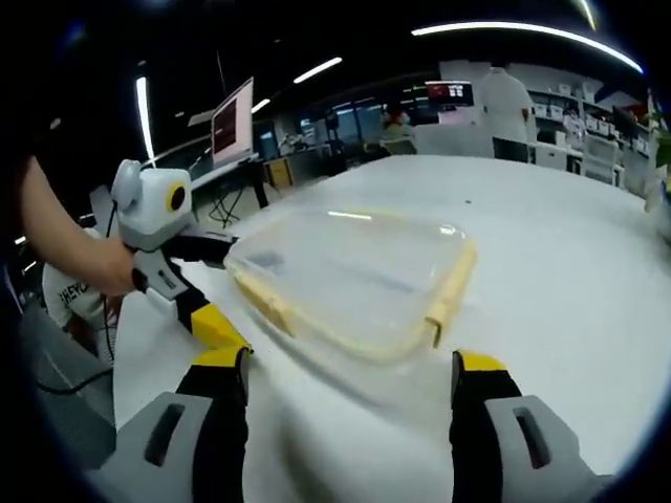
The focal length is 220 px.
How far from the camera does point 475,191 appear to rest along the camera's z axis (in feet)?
1.272

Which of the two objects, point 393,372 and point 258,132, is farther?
point 258,132

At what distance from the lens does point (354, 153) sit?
4.506 metres

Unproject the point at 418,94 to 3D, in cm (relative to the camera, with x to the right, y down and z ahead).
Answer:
(151.8, -325.3, 345.2)

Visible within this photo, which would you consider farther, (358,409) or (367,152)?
(367,152)

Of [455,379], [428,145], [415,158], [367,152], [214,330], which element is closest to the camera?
[455,379]

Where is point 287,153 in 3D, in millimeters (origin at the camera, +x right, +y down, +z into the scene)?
(-1332, -2438, 4805)

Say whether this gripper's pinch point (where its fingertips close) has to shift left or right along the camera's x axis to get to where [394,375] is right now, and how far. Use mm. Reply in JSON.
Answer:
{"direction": "right", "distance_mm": 22}

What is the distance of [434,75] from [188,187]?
5061 millimetres

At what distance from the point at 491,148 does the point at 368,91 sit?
13.371 feet

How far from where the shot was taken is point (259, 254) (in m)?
0.197

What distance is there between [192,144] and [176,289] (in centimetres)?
588.9

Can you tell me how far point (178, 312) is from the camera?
125 millimetres

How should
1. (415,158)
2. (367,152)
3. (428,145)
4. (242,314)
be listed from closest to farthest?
(242,314), (415,158), (428,145), (367,152)

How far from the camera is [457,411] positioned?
0.221 ft

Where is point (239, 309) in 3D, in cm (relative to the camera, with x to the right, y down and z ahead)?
(-11.2, 5.8, 21.7)

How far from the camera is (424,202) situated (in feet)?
1.230

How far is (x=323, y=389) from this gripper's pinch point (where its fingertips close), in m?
0.042

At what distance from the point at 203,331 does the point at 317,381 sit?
8.4 cm

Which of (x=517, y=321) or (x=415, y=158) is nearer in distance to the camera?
(x=517, y=321)

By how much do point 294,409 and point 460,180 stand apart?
54.6cm

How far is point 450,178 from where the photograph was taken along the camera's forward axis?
0.491m

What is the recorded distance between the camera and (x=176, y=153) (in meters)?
3.833

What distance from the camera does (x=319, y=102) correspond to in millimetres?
4149

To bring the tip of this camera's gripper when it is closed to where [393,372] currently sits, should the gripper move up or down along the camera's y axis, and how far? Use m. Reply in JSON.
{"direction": "down", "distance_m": 0.022}

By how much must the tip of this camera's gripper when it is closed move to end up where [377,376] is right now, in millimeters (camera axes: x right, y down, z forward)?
(11, 24, 2)

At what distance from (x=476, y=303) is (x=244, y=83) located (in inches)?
29.26
